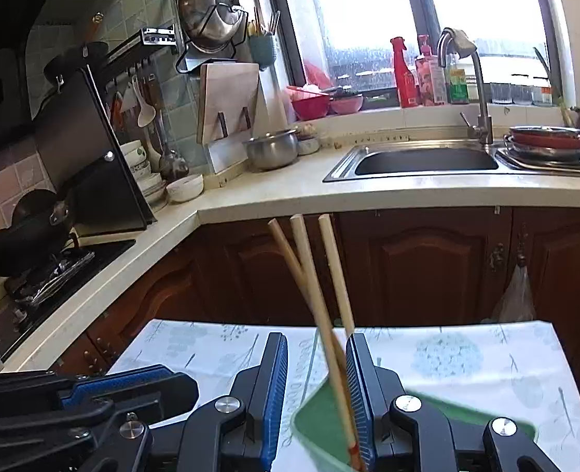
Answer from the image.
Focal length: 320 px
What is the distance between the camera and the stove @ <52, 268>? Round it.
~25 in.
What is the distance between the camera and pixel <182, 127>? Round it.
~36 in.
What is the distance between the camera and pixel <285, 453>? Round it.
~10 in.
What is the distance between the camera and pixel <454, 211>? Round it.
~22 in.
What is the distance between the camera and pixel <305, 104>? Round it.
~45 in.
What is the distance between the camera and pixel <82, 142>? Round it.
~27 in.
